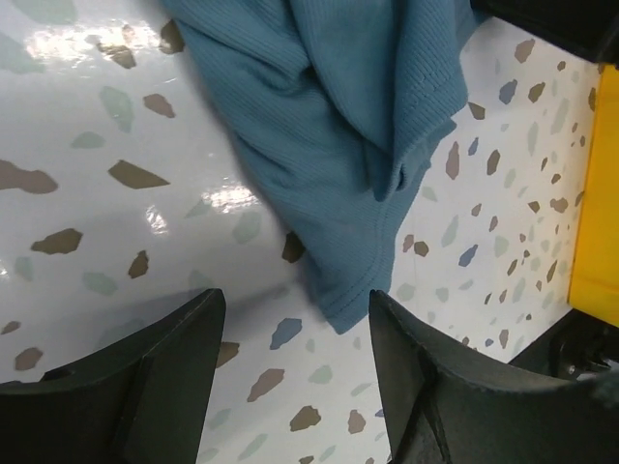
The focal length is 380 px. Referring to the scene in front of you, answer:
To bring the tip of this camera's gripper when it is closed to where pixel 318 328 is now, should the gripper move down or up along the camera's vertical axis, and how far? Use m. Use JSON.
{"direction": "down", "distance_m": 0.022}

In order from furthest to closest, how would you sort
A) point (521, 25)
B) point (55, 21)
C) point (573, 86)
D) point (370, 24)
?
point (573, 86)
point (521, 25)
point (370, 24)
point (55, 21)

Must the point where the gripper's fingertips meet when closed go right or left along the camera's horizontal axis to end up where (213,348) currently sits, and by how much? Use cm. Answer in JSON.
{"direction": "left", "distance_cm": 2.7}

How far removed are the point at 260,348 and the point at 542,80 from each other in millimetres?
239

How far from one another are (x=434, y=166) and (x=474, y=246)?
72 mm

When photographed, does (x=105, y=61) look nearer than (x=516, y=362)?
Yes

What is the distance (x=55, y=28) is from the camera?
10.4 centimetres

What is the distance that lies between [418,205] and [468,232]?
0.054m

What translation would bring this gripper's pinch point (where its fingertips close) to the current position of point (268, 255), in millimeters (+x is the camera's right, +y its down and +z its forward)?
(-12, -16, 12)

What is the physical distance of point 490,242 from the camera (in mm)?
255

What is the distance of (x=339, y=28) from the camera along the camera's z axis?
0.438ft

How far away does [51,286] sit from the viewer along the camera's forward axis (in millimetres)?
119

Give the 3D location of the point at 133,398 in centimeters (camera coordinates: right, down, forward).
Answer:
(-3.6, 3.2, 7.3)

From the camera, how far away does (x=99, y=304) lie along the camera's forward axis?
0.128 meters

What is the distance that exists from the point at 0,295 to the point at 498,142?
25.2 centimetres

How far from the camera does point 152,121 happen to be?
0.403 ft

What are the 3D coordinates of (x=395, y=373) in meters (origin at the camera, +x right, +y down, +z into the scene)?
(0.022, 0.038, 0.104)

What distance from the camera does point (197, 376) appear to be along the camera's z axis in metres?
0.113

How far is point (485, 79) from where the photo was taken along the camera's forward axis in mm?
210

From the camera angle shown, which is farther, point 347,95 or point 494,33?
point 494,33

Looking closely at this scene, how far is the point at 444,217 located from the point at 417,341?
14.3cm

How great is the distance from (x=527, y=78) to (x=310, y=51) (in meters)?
0.171

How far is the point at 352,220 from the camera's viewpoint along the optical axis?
0.551 ft

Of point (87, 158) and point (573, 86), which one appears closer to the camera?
point (87, 158)

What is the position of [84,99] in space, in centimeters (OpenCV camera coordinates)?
(-6.9, -4.1, 11.1)

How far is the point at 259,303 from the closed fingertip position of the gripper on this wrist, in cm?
2.3

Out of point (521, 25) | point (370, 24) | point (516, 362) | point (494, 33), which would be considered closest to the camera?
point (370, 24)
